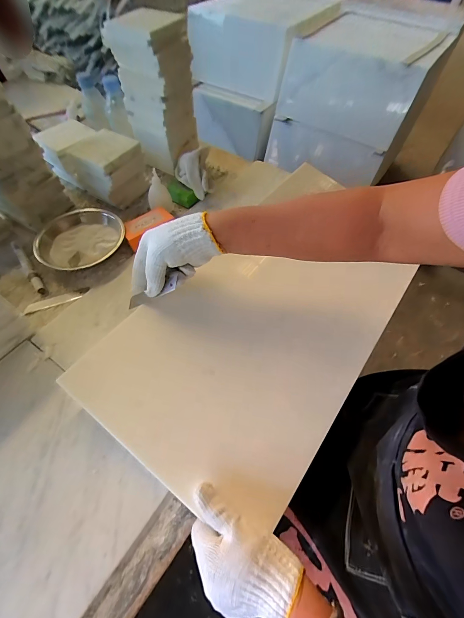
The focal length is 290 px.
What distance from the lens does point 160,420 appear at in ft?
1.152

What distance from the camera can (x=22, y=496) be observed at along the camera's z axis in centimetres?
32.4

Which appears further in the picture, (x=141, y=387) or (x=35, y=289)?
(x=35, y=289)

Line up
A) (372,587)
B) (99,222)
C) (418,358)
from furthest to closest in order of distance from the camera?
(418,358), (99,222), (372,587)

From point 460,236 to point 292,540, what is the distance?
1.454ft

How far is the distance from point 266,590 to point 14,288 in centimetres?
55.5

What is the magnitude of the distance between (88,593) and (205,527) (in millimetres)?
125

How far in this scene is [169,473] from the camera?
32.3cm

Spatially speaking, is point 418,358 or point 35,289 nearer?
point 35,289

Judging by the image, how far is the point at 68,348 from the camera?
42.6 cm

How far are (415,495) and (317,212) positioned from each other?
0.291m

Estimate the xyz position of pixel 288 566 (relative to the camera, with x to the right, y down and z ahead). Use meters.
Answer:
(0.054, 0.249, 0.278)

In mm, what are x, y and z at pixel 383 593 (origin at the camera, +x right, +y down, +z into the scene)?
(180, 338, 341)

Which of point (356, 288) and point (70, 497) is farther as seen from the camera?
point (356, 288)

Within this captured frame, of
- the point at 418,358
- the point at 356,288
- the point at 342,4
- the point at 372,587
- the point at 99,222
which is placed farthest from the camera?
the point at 342,4

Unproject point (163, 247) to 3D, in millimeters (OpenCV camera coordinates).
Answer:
(-83, -74, 345)

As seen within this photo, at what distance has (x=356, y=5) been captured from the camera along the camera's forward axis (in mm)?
1564

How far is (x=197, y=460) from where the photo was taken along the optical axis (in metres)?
0.337

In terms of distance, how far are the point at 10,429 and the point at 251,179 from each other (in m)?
0.596

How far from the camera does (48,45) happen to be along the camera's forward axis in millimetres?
1818

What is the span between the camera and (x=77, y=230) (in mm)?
537

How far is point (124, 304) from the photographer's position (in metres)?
0.453

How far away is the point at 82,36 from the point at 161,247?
1.931 m
